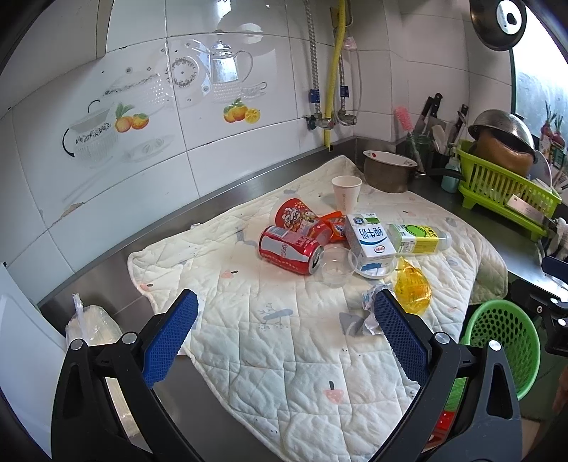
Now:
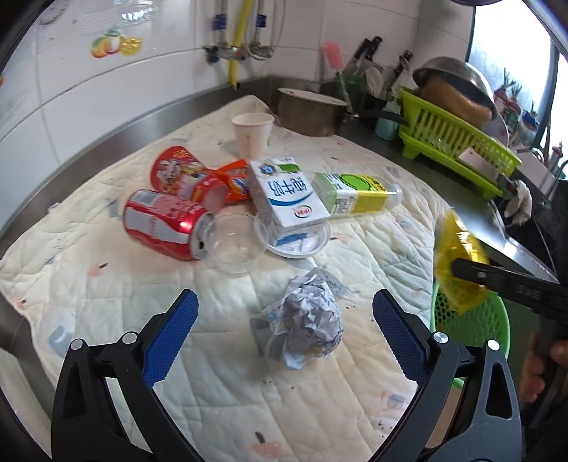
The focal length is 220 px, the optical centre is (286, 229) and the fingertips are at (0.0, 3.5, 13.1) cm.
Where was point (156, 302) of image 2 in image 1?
[277, 298]
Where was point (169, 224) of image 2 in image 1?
[296, 249]
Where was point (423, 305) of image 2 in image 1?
[456, 319]
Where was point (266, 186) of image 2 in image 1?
[357, 232]
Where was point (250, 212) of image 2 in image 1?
[345, 247]
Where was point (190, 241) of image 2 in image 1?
[309, 262]
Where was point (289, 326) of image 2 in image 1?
[363, 319]
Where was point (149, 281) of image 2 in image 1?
[273, 285]
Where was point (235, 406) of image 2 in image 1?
[320, 363]
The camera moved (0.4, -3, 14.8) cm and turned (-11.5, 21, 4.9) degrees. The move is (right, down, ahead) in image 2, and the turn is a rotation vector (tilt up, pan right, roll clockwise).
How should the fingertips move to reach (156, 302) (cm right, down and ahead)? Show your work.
Same point in image 1: (277, 298)
Lens distortion: too large to triangulate
Estimated depth ≈ 20.2 cm
Right of the camera ≈ -14.4 cm
Down from the camera ≈ 8.0 cm
From the fingertips = (right, down, depth) - fingertips = (-14.4, 8.0, 20.2) - (0.0, 3.5, 13.1) = (-14.4, 4.5, 7.1) cm
Would closing now pinch that exact spot? no
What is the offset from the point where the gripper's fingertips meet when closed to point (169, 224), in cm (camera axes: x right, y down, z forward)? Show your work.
Same point in image 1: (296, 249)
Lens distortion: too large to triangulate
Estimated depth ≈ 20.3 cm
Right of the camera ≈ -12.0 cm
Down from the camera ≈ -0.5 cm
From the fingertips = (right, down, depth) - fingertips = (-12.0, -0.5, 20.3) - (0.0, 3.5, 13.1) = (-12.0, -4.0, 7.2) cm
Would closing now pinch that exact spot? no
